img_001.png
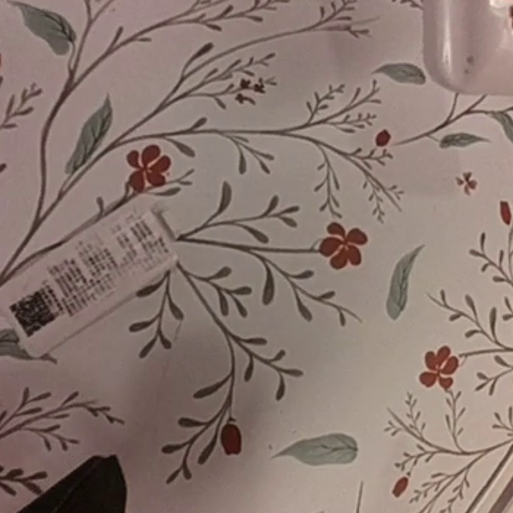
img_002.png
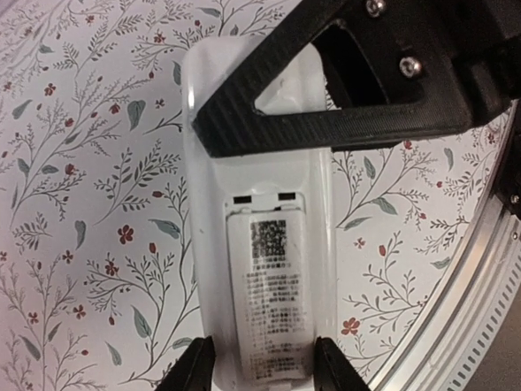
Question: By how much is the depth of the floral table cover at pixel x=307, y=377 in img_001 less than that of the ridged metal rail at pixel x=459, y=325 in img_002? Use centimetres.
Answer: 10.1 cm.

